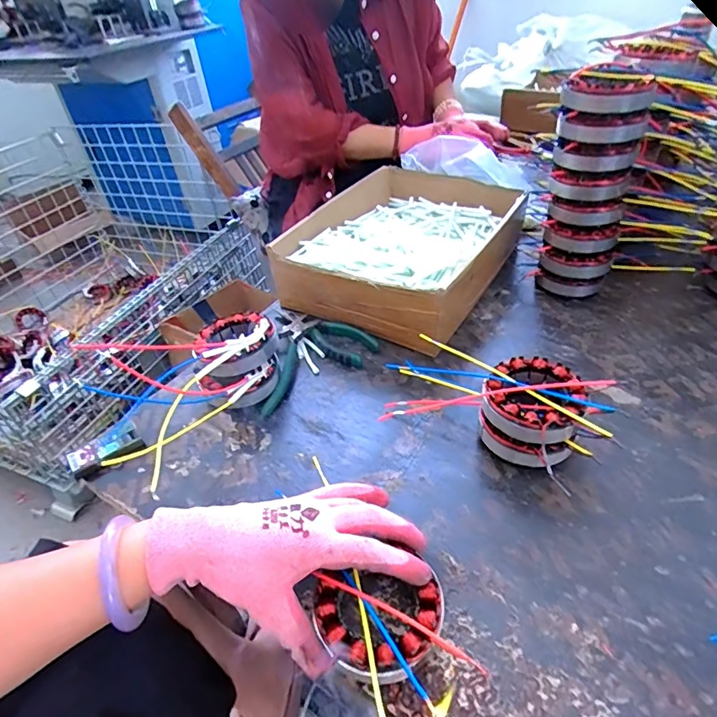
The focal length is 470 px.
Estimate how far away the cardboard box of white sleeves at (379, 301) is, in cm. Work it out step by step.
Opposite edges: (269, 244), (471, 311)
Physical size ~ 29.6 cm
Size in pixels = sqrt((471 - 269)**2 + (311 - 244)**2) = 213 px
Depth = focal length * physical size / size in pixels = 470 * 29.6 / 213 = 65.3 cm
